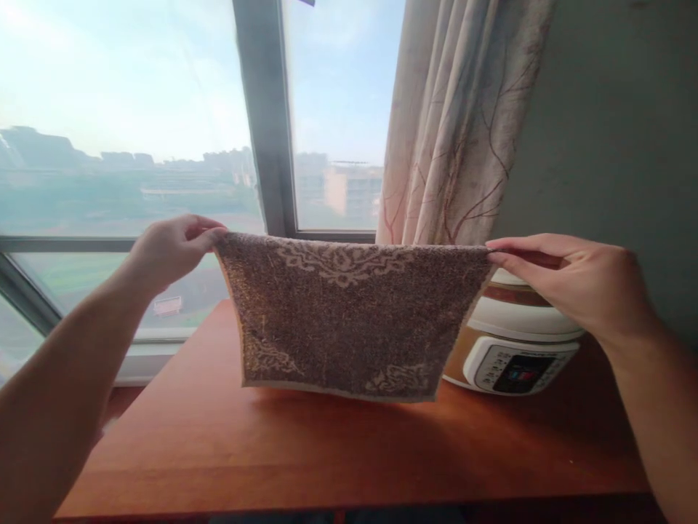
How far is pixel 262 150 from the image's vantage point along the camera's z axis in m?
0.58

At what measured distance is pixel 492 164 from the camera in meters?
0.51

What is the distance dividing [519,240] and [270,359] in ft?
1.33

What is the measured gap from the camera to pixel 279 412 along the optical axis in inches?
14.69

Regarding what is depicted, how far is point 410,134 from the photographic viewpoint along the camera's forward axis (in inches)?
21.96

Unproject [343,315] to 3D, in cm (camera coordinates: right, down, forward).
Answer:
(-0.8, 9.8, 31.9)

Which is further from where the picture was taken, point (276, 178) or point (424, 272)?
point (276, 178)

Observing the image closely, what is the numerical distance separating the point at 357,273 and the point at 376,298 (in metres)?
0.05

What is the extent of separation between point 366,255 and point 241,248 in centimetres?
15.4

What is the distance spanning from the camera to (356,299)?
11.72 inches

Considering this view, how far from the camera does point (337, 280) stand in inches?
11.21

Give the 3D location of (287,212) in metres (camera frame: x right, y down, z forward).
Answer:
(-0.188, -0.201, 0.692)

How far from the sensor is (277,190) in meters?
0.64

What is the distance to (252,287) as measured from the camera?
312 millimetres

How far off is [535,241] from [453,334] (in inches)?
6.64

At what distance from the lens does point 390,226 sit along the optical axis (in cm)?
69.3

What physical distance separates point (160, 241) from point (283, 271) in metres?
0.13

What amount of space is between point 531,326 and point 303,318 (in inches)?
11.66

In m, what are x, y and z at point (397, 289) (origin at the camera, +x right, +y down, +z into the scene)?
(0.058, 0.044, 0.281)
